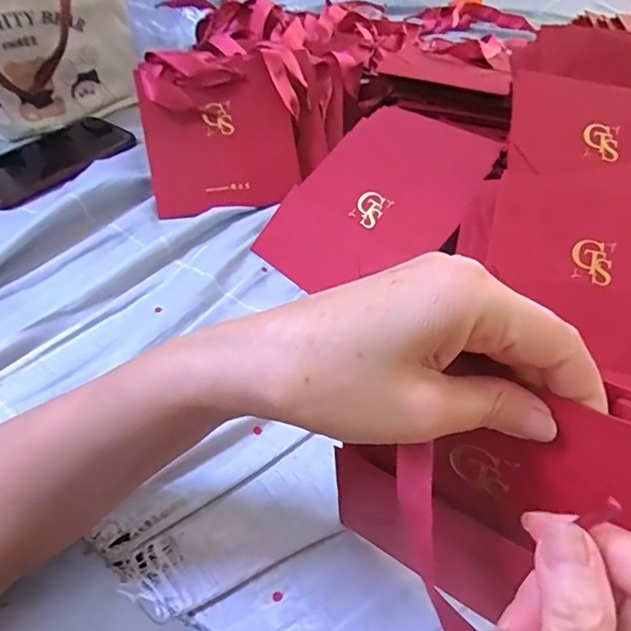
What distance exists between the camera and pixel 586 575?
0.478 ft

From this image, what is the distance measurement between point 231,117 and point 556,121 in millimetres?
288

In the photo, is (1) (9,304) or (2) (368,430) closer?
(2) (368,430)

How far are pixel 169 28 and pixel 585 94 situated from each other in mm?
538

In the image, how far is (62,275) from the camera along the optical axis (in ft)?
1.394

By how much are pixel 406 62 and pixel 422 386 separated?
51.2cm

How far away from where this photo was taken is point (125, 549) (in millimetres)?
275

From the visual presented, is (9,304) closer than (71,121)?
Yes

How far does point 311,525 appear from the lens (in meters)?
0.287

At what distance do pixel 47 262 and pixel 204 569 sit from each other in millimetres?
290

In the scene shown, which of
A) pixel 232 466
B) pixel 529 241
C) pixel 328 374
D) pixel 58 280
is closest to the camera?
pixel 328 374

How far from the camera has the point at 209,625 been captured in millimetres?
251

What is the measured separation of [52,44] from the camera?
0.533 meters

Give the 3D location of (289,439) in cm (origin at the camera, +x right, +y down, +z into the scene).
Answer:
(-1.7, 8.0, 32.3)

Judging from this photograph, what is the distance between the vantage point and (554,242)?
1.128 feet

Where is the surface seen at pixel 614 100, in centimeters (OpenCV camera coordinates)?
(24.1, -17.3, 40.3)

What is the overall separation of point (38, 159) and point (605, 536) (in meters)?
0.656

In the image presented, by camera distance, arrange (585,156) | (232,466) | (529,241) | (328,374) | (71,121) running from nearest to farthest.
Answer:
1. (328,374)
2. (232,466)
3. (529,241)
4. (585,156)
5. (71,121)

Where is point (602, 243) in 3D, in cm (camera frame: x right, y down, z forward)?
(19.6, -4.9, 33.9)

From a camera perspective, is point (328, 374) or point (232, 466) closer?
point (328, 374)

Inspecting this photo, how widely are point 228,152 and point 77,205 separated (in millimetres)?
147

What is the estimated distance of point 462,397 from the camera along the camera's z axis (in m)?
0.159

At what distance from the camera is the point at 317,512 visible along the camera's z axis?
29.3 cm
